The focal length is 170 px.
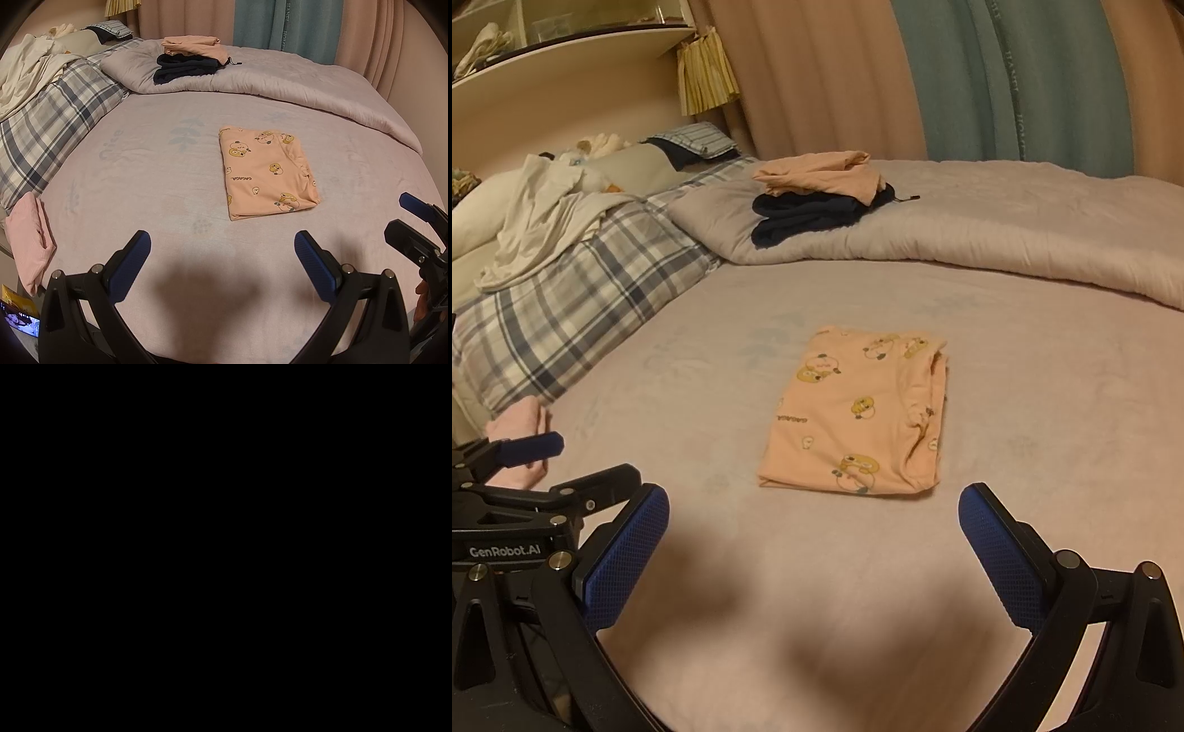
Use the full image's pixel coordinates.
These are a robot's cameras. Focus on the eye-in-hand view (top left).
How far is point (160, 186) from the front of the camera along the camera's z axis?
1.060 ft

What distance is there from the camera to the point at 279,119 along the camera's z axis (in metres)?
0.481

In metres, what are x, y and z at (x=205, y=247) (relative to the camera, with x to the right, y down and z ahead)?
(-0.029, 0.099, 0.252)

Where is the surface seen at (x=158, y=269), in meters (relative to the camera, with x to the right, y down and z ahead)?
(-0.099, 0.132, 0.224)

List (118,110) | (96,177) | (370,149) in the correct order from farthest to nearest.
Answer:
(118,110), (370,149), (96,177)

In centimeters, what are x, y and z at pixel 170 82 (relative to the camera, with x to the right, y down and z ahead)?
(-21.3, -39.6, 56.9)

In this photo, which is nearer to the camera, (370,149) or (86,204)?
(86,204)

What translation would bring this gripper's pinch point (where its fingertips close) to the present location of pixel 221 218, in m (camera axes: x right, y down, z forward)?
(-0.004, 0.024, 0.153)

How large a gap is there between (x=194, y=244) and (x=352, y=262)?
0.284 m

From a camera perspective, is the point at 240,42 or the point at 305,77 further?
the point at 240,42

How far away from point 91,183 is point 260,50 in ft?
3.884

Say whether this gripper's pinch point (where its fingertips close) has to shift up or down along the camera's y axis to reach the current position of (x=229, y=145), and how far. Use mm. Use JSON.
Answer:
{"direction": "up", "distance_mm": 113}

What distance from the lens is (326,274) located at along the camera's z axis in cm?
6.4

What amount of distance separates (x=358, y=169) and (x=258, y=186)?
31.7 cm

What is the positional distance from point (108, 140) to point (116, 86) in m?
0.326

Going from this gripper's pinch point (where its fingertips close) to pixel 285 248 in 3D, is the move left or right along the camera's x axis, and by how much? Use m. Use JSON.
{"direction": "right", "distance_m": 0.097}

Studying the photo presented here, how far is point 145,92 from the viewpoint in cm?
58.7

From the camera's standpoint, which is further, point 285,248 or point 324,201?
point 324,201

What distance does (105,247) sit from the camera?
0.235m

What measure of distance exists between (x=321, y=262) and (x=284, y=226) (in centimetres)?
21.1

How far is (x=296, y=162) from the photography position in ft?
1.025

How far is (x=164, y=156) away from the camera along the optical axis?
1.230 feet

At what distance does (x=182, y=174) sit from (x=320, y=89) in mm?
611

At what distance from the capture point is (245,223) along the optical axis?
0.279m

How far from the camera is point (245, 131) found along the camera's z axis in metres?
0.389

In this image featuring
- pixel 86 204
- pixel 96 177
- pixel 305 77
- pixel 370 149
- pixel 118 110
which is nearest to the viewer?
pixel 86 204

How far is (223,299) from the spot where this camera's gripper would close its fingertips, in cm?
14.6
